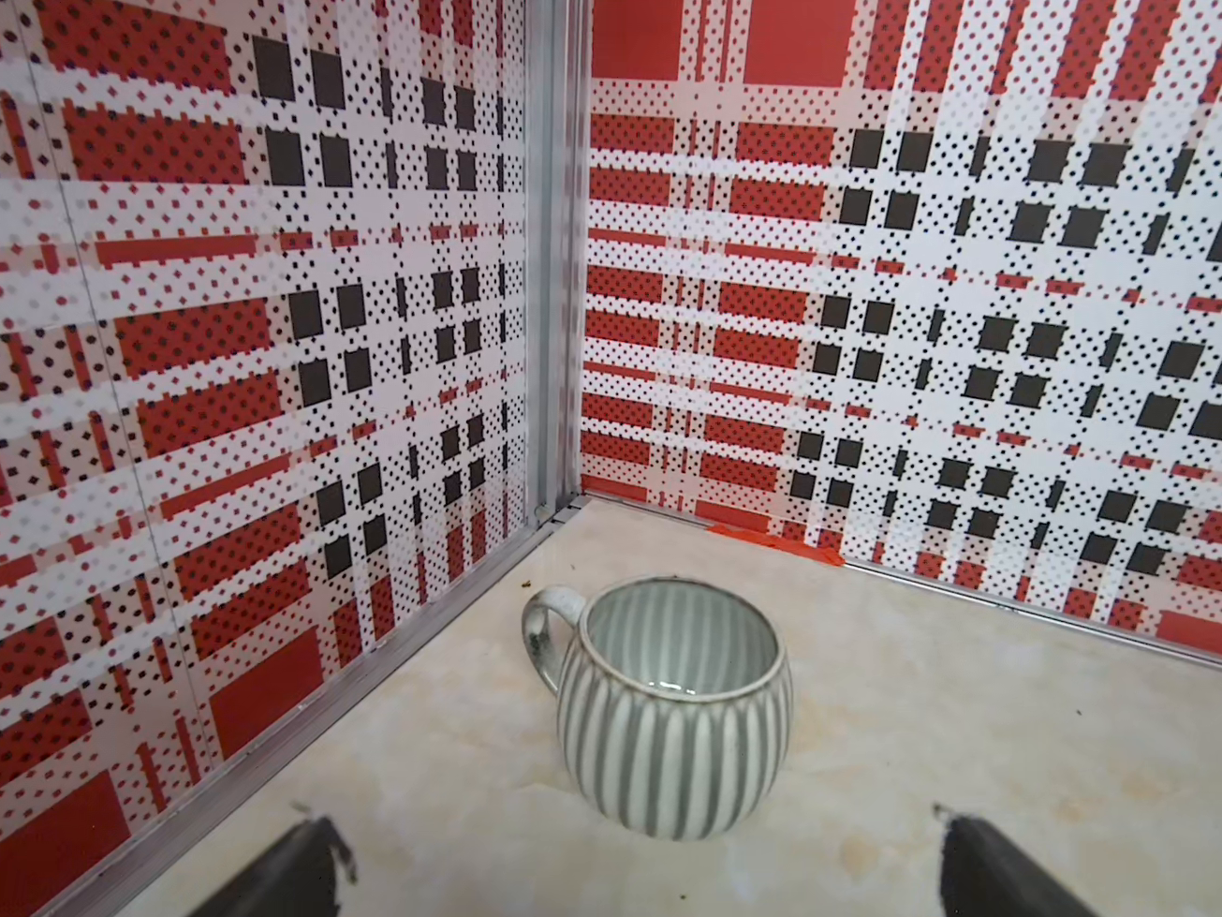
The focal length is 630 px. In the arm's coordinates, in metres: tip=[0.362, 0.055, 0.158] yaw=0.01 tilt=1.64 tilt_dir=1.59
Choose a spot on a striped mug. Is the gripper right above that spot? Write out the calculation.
Striped mug: pixel (667, 720)
Spot straight below the gripper: below the image
Offset right in the image ≈ 0.019 m
Offset up in the image ≈ 0.119 m
Image right, in the arm's axes = (cos(yaw), sin(yaw)) = (cos(0.01), sin(0.01)) = (1.000, 0.010)
Image up, in the arm's axes = (-sin(yaw), cos(yaw)) = (-0.010, 1.000)
Move = offset right · image right + offset up · image up = 0.019 · (1.000, 0.010) + 0.119 · (-0.010, 1.000) = (0.018, 0.119) m
Target = tip + move = (0.362, 0.055) + (0.018, 0.119) = (0.380, 0.174) m
Distance to move = √(0.018² + 0.119²) = 0.120 m
Lined up (within 0.02 m)? 0.120 ≥ 0.02, so no
